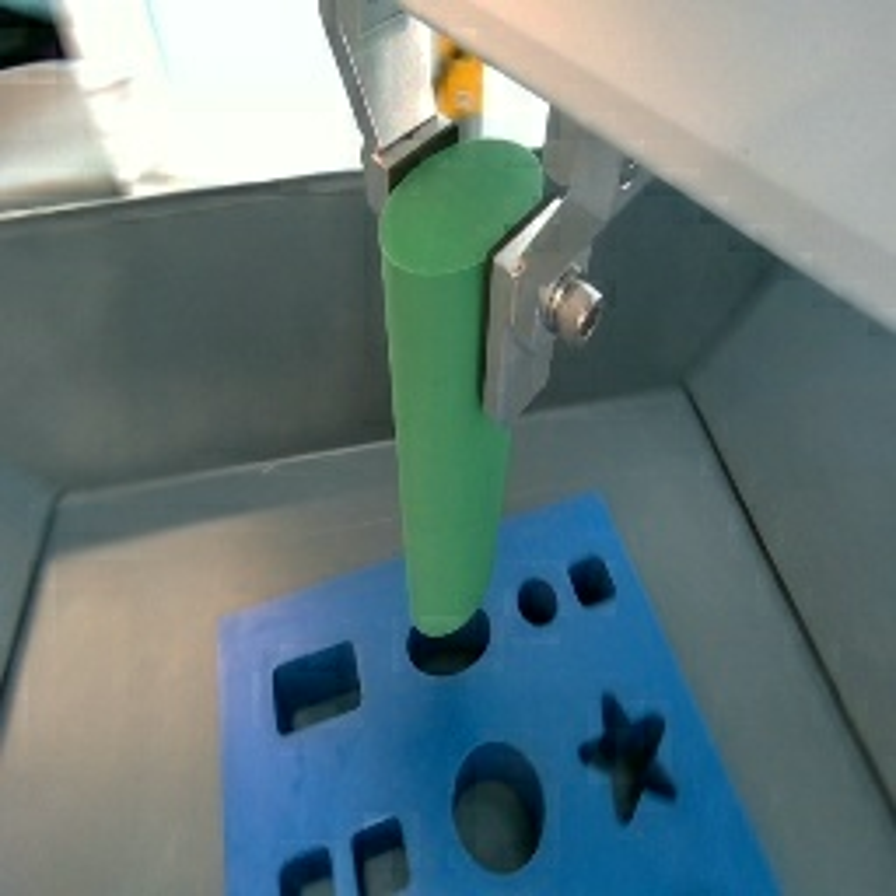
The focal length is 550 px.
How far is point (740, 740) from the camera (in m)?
0.312
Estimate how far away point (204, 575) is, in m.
0.365
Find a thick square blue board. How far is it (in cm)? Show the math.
Location: (540, 691)
Endpoints: (222, 696), (687, 696)
Span in pixels = 687 - 222 = 465 px
True span ≈ 23.6 cm
Distance from the camera = focal length · true span / span in pixels = 550 · 23.6 / 465 = 27.9 cm
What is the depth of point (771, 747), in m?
0.310
